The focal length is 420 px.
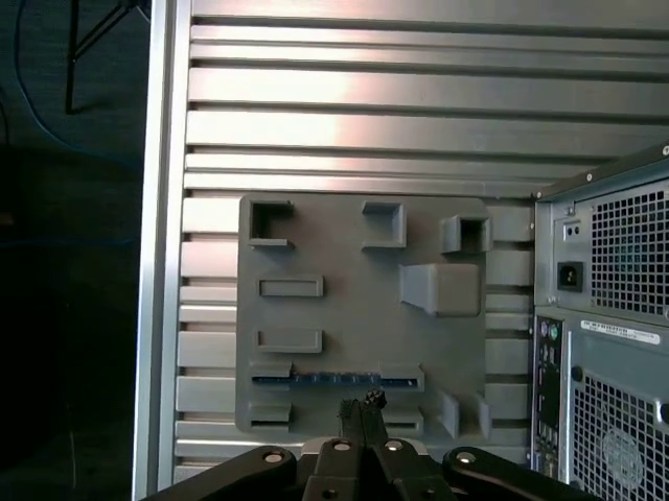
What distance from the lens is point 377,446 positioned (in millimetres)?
120

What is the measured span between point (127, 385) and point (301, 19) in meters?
1.14

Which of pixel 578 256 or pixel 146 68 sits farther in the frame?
pixel 146 68

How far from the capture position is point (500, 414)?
0.37m

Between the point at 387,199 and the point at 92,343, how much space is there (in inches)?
46.07

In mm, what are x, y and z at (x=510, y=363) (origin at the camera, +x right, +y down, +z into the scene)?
(159, 96, 368)

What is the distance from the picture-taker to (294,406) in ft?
1.18

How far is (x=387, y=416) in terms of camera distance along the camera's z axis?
0.34m

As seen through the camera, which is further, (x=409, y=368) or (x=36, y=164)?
(x=36, y=164)

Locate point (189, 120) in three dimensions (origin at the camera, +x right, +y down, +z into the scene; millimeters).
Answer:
(-130, -123, 375)

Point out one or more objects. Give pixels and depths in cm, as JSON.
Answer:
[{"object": "grey slotted holder", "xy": [345, 314], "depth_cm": 36.1}]

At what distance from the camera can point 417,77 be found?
0.38 meters

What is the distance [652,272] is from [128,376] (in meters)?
1.26

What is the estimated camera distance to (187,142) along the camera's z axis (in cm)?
37.4

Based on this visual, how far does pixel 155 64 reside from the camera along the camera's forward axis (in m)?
0.38

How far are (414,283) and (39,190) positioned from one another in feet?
4.38

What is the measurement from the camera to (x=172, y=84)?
1.234 feet

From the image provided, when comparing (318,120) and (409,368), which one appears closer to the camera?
(409,368)
